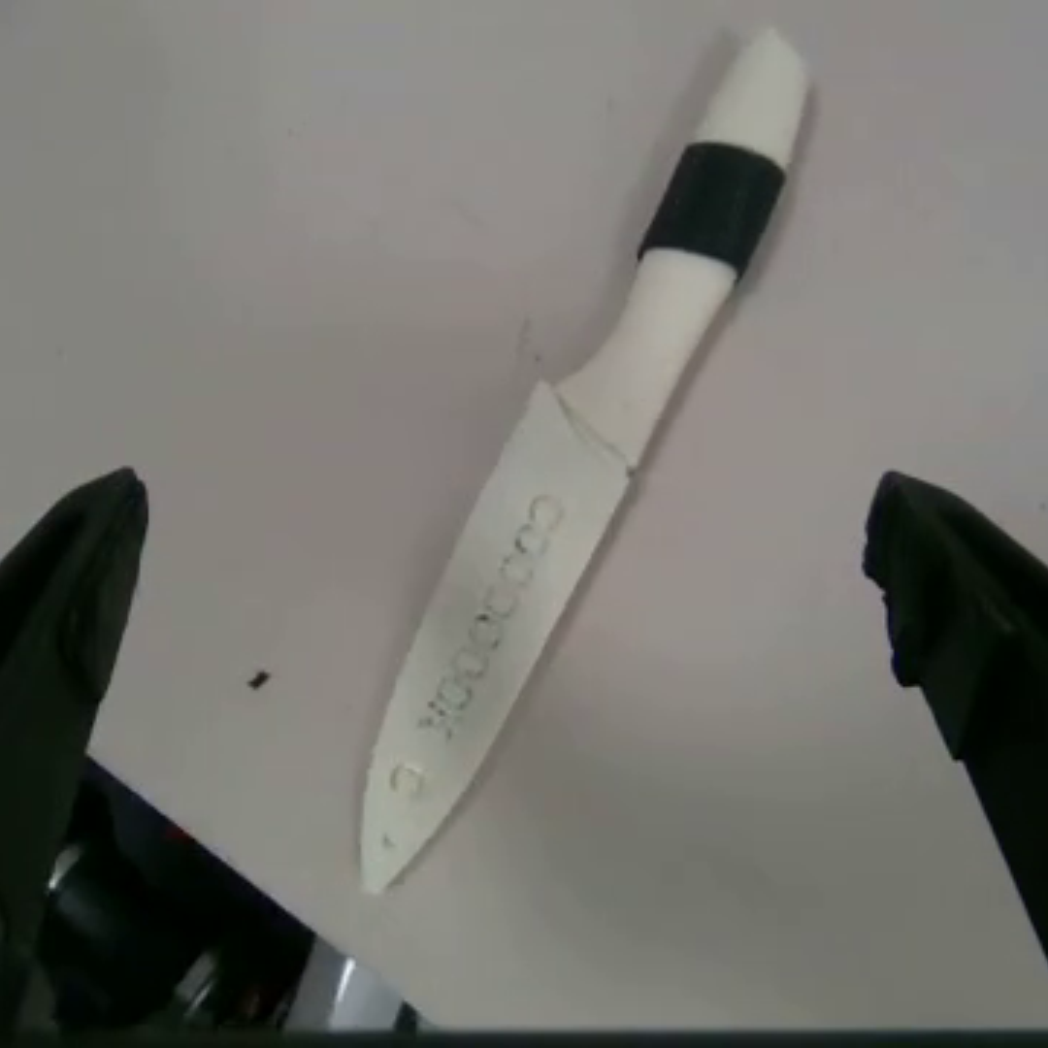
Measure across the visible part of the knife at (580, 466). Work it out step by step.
Real span ~ 2.5 cm
Endpoints: (514, 432), (628, 491)
Apparent span = sqrt((628 - 514)**2 + (491 - 432)**2) = 128 px
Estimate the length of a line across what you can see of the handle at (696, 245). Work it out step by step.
Real span ~ 2.0 cm
Endpoints: (652, 222), (742, 270)
Apparent span = sqrt((742 - 652)**2 + (270 - 222)**2) = 102 px
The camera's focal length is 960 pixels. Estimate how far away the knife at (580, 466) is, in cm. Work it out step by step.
Depth = focal length * real span / apparent span = 960 * 2.5 / 128 = 18.8 cm
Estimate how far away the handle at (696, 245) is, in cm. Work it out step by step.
Depth = focal length * real span / apparent span = 960 * 2.0 / 102 = 18.8 cm
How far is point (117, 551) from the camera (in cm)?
10.7
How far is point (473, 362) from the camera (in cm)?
19.3
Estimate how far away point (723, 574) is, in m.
0.187
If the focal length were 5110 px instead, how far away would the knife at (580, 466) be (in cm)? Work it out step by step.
Depth = focal length * real span / apparent span = 5110 * 2.5 / 128 = 99.8 cm
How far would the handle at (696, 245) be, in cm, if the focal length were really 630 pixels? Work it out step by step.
Depth = focal length * real span / apparent span = 630 * 2.0 / 102 = 12.4 cm
